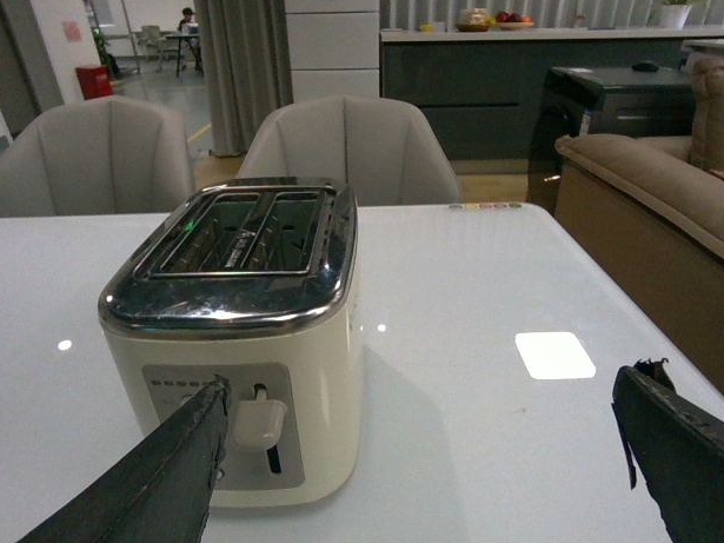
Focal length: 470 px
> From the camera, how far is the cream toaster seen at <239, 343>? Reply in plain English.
The cream toaster seen at <239, 343> is at a depth of 24.9 cm.
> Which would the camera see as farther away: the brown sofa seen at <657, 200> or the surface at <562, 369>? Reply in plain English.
From the camera's viewpoint, the farther of the brown sofa seen at <657, 200> and the surface at <562, 369> is the brown sofa seen at <657, 200>.
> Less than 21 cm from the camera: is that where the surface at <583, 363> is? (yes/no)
no
